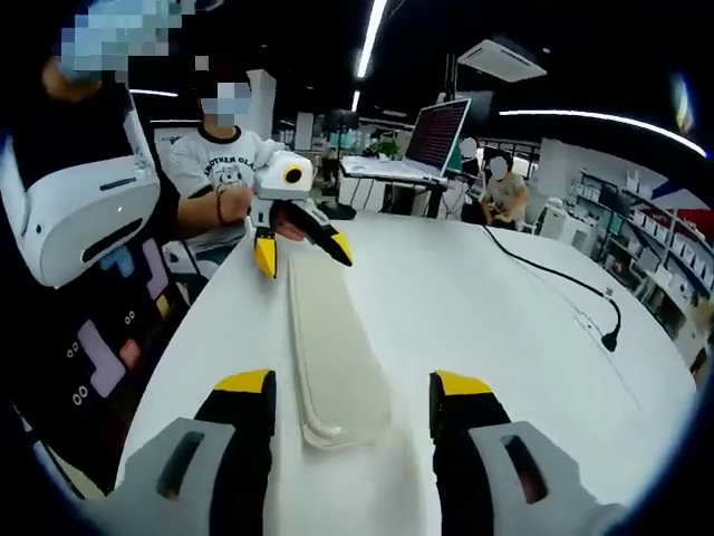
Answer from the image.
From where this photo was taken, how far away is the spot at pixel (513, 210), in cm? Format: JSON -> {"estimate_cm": 157.9}
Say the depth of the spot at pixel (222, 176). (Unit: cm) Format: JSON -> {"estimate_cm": 55.2}
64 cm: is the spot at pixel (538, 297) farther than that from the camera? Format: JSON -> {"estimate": false}
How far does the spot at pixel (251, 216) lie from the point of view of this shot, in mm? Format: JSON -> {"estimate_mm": 275}
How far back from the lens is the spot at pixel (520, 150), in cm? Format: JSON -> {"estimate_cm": 392.1}
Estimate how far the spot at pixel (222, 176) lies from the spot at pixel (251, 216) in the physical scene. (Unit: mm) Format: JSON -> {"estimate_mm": 412}
